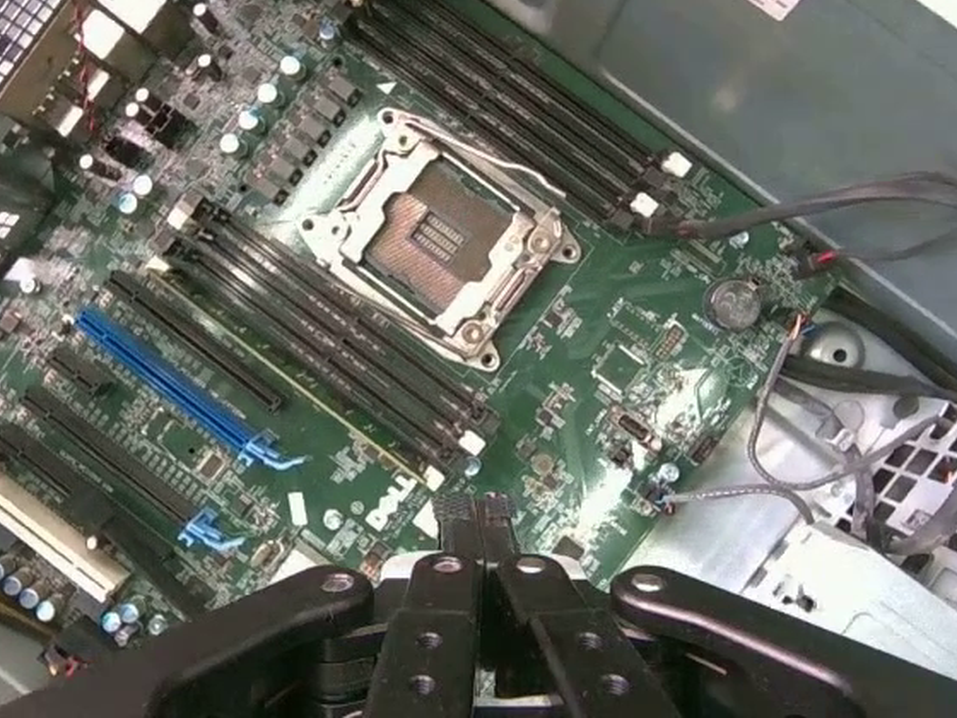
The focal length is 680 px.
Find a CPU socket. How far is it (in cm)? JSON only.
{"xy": [436, 235], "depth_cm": 28.1}
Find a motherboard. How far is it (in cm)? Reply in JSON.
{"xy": [346, 281], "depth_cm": 28.3}
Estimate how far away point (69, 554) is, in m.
0.273
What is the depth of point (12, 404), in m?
0.289
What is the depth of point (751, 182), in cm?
27.1
